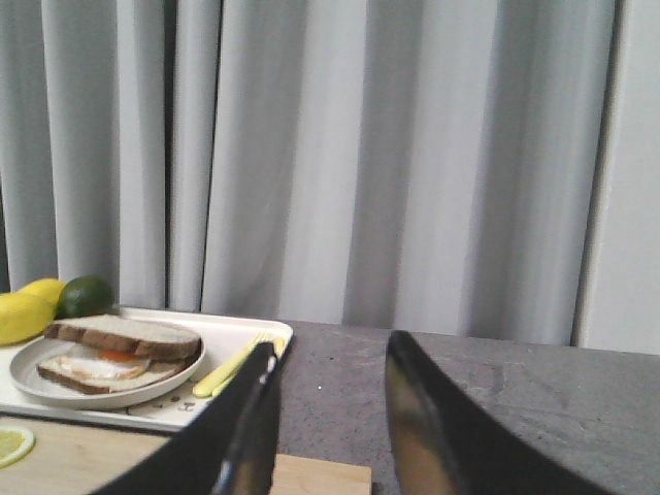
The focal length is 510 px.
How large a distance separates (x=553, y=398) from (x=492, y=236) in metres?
0.242

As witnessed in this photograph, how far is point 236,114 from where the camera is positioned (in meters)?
0.718

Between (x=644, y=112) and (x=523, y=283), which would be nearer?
(x=644, y=112)

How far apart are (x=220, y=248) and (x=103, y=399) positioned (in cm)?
31.4

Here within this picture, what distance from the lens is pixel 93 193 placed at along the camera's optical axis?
0.799m

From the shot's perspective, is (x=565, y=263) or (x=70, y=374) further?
(x=565, y=263)

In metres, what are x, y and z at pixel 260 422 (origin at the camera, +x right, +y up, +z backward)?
(-0.011, -0.030, -0.083)

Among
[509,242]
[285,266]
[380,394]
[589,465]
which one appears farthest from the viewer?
[285,266]

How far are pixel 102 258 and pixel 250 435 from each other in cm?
82.6

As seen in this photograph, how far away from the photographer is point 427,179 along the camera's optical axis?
0.732m

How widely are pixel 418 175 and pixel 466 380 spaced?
0.952 ft

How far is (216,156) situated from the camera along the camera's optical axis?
2.411ft

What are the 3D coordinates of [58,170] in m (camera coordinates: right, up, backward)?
(-0.401, 0.097, -0.765)

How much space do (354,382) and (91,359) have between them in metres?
0.288

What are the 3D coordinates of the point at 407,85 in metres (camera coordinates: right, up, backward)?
(0.114, 0.212, -0.715)

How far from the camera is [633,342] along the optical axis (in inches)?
27.85

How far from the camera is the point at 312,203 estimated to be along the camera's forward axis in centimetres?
76.4

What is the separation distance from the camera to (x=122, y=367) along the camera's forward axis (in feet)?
1.750

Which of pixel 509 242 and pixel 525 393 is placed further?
pixel 509 242

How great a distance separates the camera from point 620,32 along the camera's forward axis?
0.658m

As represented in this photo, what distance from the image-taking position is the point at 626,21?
64.8cm

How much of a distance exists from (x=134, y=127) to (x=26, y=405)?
1.300 ft

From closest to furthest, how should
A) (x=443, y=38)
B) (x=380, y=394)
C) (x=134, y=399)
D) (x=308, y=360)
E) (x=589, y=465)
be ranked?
(x=589, y=465) < (x=134, y=399) < (x=380, y=394) < (x=308, y=360) < (x=443, y=38)
